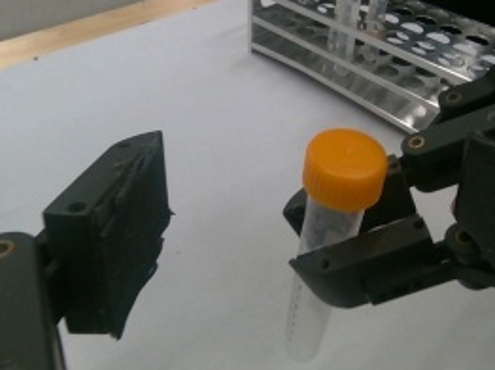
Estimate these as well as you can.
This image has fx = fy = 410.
Query: gripper aperture needed for the orange cap at 346,155?
Result: roughly 2.0 centimetres
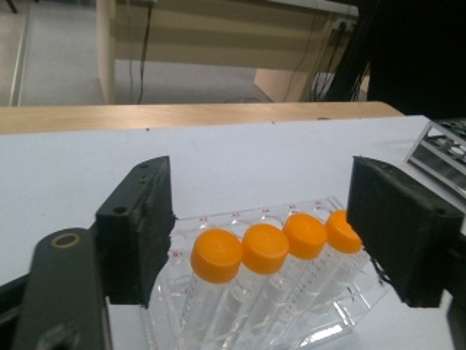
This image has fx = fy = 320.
Query: gripper aperture needed for the cap at 216,251?
Result: roughly 2.0 centimetres
